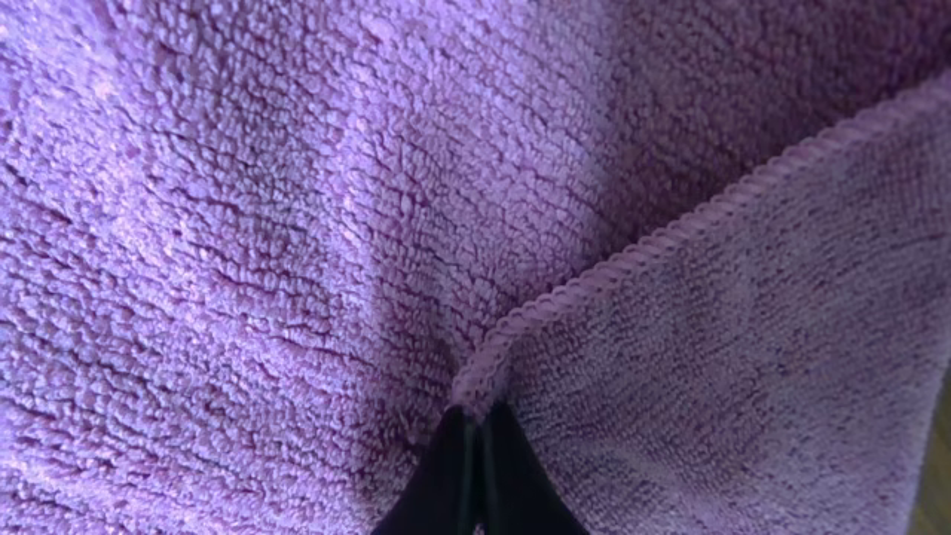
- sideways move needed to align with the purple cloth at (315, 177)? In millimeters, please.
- left: 26 millimeters
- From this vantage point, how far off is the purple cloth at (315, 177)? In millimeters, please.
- 80 millimeters
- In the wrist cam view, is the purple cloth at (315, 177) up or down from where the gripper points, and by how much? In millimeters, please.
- up: 51 millimeters
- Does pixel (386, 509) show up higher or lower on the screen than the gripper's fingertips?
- lower
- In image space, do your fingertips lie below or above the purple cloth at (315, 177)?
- below
